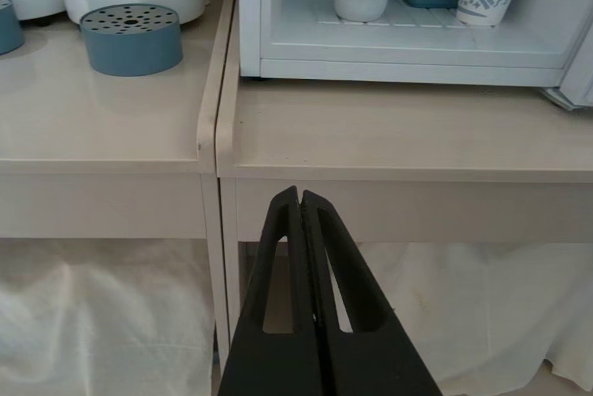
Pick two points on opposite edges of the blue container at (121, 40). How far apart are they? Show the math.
Real span ≈ 11.0 cm
Edges: (85, 44), (180, 35)
Span in pixels = √((180 − 85)² + (44 − 35)²) = 95 px
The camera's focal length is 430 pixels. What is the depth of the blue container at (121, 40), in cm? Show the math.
Depth = focal length × real span / span in pixels = 430 × 11.0 / 95 = 49.8 cm
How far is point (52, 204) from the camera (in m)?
0.407
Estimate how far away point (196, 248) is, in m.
0.686
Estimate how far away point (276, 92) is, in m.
0.474
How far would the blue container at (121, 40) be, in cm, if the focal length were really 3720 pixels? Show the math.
Depth = focal length × real span / span in pixels = 3720 × 11.0 / 95 = 430.7 cm
